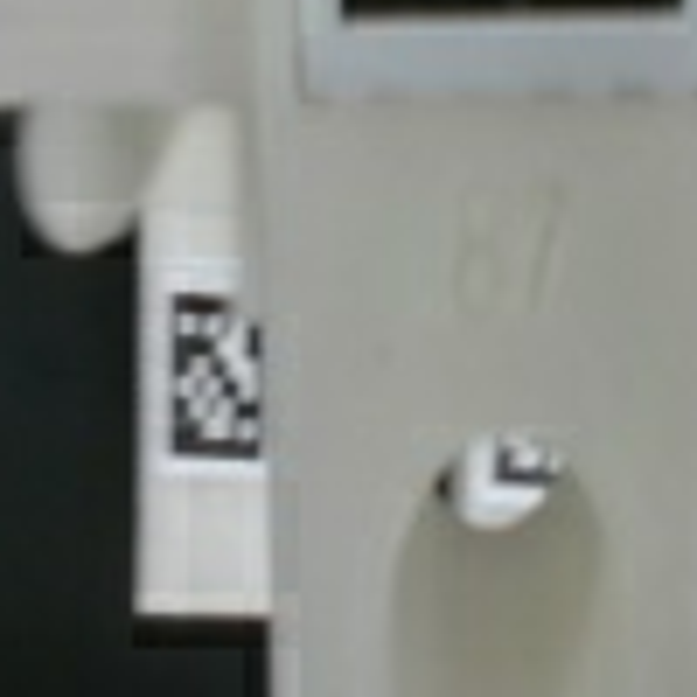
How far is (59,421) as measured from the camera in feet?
0.866

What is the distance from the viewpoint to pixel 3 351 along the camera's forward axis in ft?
0.858

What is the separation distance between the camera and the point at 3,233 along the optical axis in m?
0.256

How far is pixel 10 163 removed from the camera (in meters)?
0.254

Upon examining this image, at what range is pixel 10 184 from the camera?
25.4cm

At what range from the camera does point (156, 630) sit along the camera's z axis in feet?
0.893

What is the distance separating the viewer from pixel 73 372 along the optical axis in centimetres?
26.1

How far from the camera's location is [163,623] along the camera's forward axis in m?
0.272

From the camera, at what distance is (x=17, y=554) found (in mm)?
270
